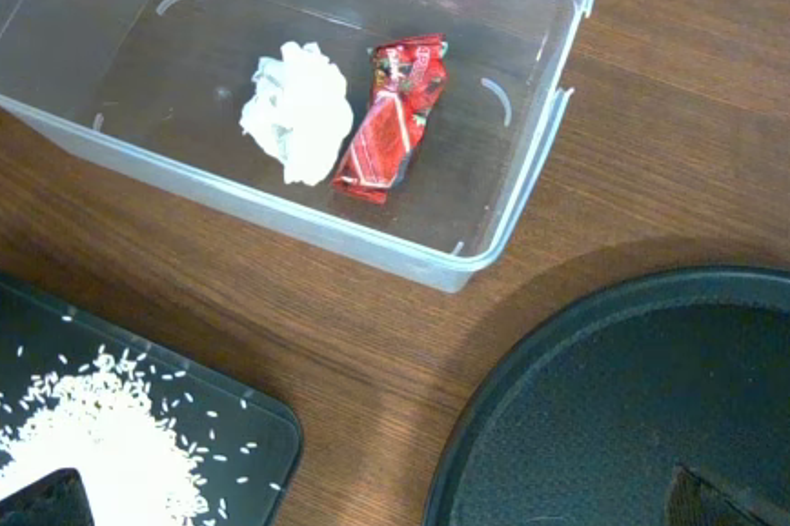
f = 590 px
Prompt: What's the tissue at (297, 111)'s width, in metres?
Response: 0.069m

